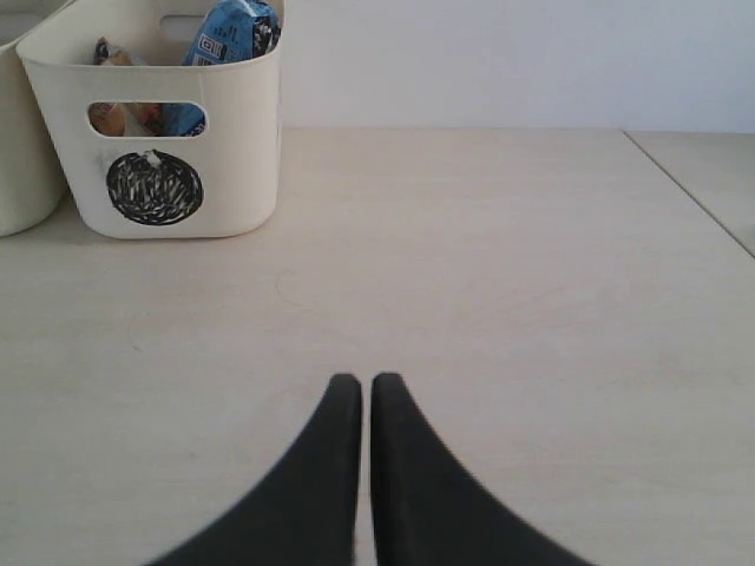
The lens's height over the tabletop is 10.7 inches.
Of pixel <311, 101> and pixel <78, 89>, pixel <78, 89> is higher.
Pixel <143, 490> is 0.0 inches above the tabletop.
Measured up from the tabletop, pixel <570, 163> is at 0.0 inches.
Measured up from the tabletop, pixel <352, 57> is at 3.2 inches.
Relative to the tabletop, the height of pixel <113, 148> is 3.4 inches.
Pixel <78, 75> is 5.5 inches above the tabletop.
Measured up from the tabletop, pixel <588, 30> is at 4.5 inches.
